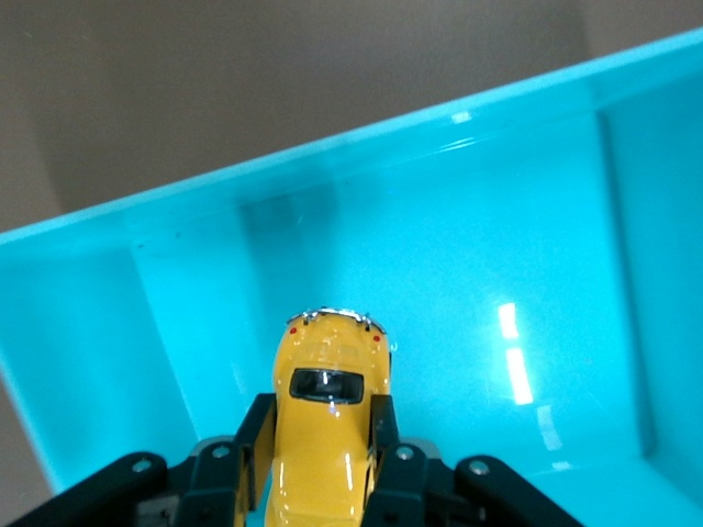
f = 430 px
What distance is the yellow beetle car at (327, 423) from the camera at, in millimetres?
148 mm
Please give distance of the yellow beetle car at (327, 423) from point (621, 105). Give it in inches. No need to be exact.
9 in
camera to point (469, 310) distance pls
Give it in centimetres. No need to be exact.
26 cm
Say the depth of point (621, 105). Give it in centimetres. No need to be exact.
22 cm
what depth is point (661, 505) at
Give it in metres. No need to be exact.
0.23 m
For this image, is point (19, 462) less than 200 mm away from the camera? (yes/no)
no
